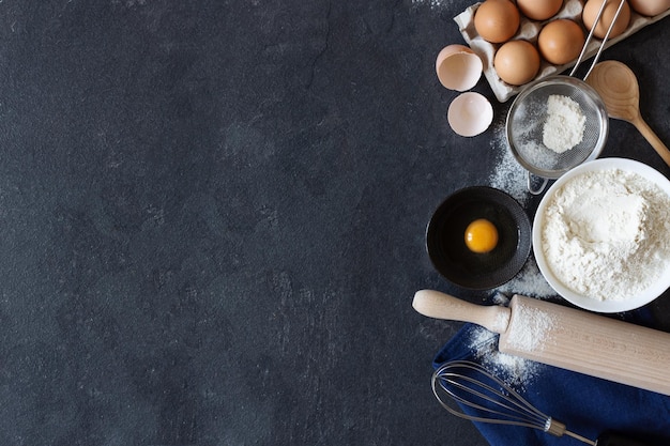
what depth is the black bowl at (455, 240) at 98.3 centimeters
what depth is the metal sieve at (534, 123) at 96.5 centimeters
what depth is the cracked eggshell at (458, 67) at 97.4 centimeters
